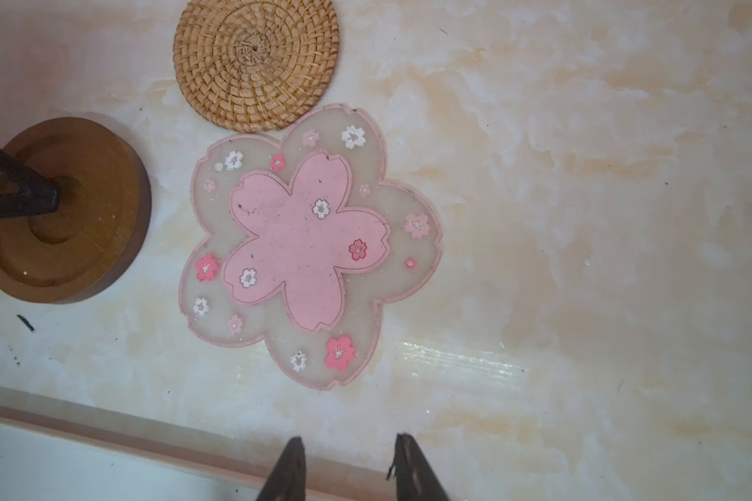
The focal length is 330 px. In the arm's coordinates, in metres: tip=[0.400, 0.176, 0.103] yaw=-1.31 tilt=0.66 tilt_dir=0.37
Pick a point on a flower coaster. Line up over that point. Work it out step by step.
Flower coaster: pixel (322, 243)
Where the gripper would land: (360, 401)
Gap right in the picture ≈ -0.022 m
Gap up in the picture ≈ 0.081 m
Picture right, in the arm's axes = (cos(yaw), sin(yaw)) = (cos(-1.31), sin(-1.31)) = (0.258, -0.966)
Picture up, in the arm's axes = (-sin(yaw), cos(yaw)) = (0.966, 0.258)
Move = gap right × picture right + gap up × picture up = -0.022 × (0.258, -0.966) + 0.081 × (0.966, 0.258) = (0.073, 0.042) m
New position = tip + move = (0.400, 0.176) + (0.073, 0.042) = (0.473, 0.218) m
Distance to move = √(0.073² + 0.042²) = 0.084 m
Lined up before the move (within 0.02 m)? 0.084 ≥ 0.02, so no
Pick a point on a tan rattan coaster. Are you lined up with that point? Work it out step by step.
Tan rattan coaster: pixel (256, 35)
Where the gripper would land: (360, 401)
Gap right in the picture ≈ -0.067 m
Gap up in the picture ≈ 0.208 m
Picture right, in the arm's axes = (cos(yaw), sin(yaw)) = (cos(-1.31), sin(-1.31)) = (0.258, -0.966)
Picture up, in the arm's axes = (-sin(yaw), cos(yaw)) = (0.966, 0.258)
Move = gap right × picture right + gap up × picture up = -0.067 × (0.258, -0.966) + 0.208 × (0.966, 0.258) = (0.184, 0.118) m
New position = tip + move = (0.400, 0.176) + (0.184, 0.118) = (0.584, 0.294) m
Distance to move = √(0.184² + 0.118²) = 0.219 m
Lined up (within 0.02 m)? 0.219 ≥ 0.02, so no
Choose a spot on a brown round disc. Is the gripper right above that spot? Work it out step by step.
Brown round disc: pixel (53, 257)
Where the gripper would land: (360, 401)
Gap right in the picture ≈ -0.181 m
Gap up in the picture ≈ 0.073 m
Picture right, in the arm's axes = (cos(yaw), sin(yaw)) = (cos(-1.31), sin(-1.31)) = (0.258, -0.966)
Picture up, in the arm's axes = (-sin(yaw), cos(yaw)) = (0.966, 0.258)
Move = gap right × picture right + gap up × picture up = -0.181 × (0.258, -0.966) + 0.073 × (0.966, 0.258) = (0.024, 0.194) m
New position = tip + move = (0.400, 0.176) + (0.024, 0.194) = (0.424, 0.370) m
Distance to move = √(0.024² + 0.194²) = 0.195 m
Lined up (within 0.02 m)? 0.195 ≥ 0.02, so no
